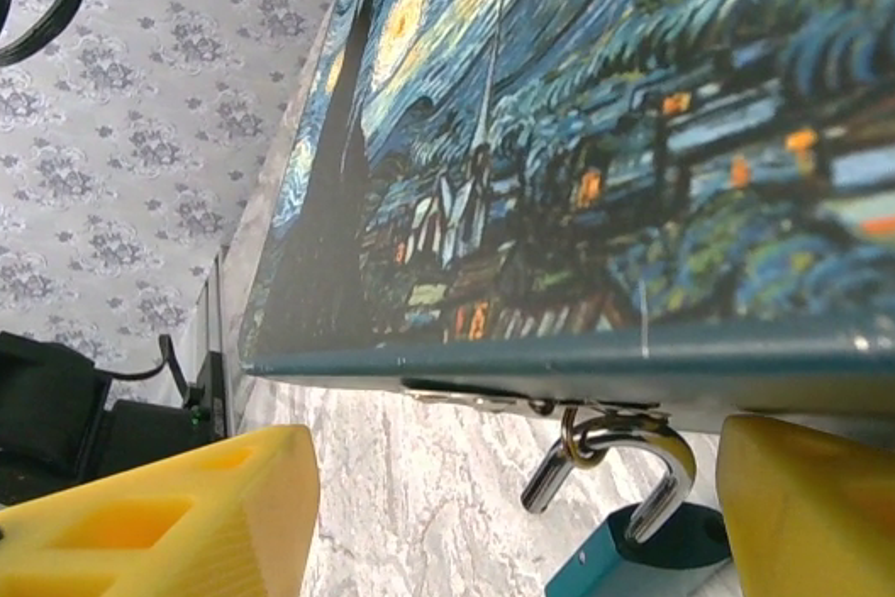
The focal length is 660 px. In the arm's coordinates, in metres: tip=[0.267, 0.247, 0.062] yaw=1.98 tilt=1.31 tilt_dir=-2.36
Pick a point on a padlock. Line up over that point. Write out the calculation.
Padlock: pixel (655, 548)
Spot straight below the gripper: (516, 451)
Offset right in the picture ~ -0.004 m
Offset up in the picture ~ -0.008 m
Picture right, in the arm's axes = (cos(yaw), sin(yaw)) = (cos(1.98), sin(1.98)) = (-0.398, 0.917)
Picture up, in the arm's axes = (-sin(yaw), cos(yaw)) = (-0.917, -0.398)
Move = offset right * picture right + offset up * picture up = -0.004 * (-0.398, 0.917) + (-0.008) * (-0.917, -0.398) = (0.009, 0.000) m
New position = tip + move = (0.267, 0.247) + (0.009, 0.000) = (0.276, 0.247) m
Length of the move = sqrt(0.009**2 + 0.000**2) = 0.009 m
Already lined up (within 0.02 m)? 0.009 < 0.02, so yes
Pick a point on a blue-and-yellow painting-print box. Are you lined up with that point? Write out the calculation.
Blue-and-yellow painting-print box: pixel (682, 136)
Spot straight below the gripper: (516, 451)
Offset right in the picture ~ 0.056 m
Offset up in the picture ~ 0.003 m
Picture right, in the arm's axes = (cos(yaw), sin(yaw)) = (cos(1.98), sin(1.98)) = (-0.398, 0.917)
Picture up, in the arm's axes = (-sin(yaw), cos(yaw)) = (-0.917, -0.398)
Move = offset right * picture right + offset up * picture up = 0.056 * (-0.398, 0.917) + 0.003 * (-0.917, -0.398) = (-0.025, 0.050) m
New position = tip + move = (0.267, 0.247) + (-0.025, 0.050) = (0.242, 0.297) m
Length of the move = sqrt((-0.025)**2 + 0.050**2) = 0.056 m
Lined up (within 0.02 m)? 0.056 >= 0.02, so no
